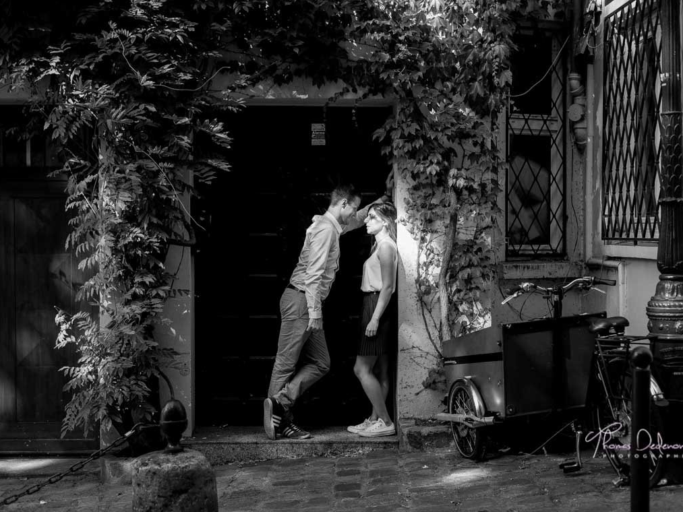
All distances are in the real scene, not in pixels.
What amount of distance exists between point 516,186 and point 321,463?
3327 mm

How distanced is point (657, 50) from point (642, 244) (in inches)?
63.7

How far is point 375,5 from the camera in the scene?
7.13m

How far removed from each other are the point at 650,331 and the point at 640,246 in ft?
4.59

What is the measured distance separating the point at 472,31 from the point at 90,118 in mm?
3269

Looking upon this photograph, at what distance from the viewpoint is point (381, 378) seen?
7.69 meters

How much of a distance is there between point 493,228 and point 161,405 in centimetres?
333

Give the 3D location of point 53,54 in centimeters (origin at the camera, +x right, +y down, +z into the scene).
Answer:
(-234, -164, 678)

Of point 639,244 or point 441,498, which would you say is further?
point 639,244

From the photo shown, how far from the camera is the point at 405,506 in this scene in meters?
5.75

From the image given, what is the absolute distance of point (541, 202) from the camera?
27.4ft

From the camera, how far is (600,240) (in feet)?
25.6

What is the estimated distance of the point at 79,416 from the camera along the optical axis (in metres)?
6.60

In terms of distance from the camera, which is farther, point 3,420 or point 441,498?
point 3,420

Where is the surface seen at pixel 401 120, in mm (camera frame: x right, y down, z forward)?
(526, -1185, 7319)

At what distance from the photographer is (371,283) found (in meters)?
7.46

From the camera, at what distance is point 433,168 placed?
23.7 ft

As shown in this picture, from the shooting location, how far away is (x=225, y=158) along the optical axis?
25.2 ft

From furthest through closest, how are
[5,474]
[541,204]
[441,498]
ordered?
[541,204] > [5,474] > [441,498]

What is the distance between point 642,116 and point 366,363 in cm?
323

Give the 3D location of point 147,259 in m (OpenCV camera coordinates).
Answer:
(-1.60, 0.03, 6.89)

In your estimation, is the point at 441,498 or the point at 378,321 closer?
the point at 441,498

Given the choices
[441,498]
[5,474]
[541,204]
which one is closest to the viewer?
[441,498]
